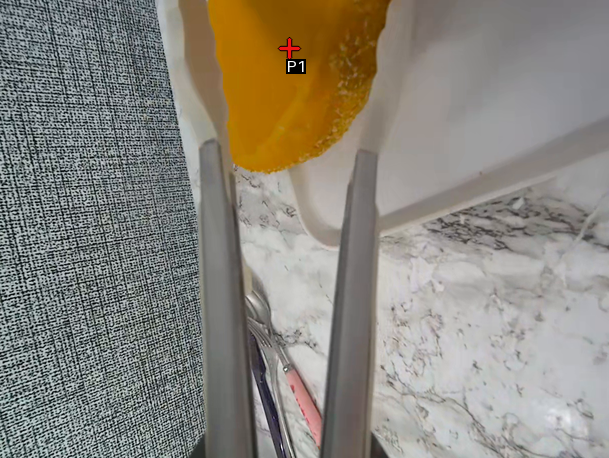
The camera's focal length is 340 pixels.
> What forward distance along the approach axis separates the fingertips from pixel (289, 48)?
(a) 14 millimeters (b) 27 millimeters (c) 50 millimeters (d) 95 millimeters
d
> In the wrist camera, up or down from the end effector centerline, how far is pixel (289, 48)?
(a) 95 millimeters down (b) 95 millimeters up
b
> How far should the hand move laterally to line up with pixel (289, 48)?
3 millimeters right.
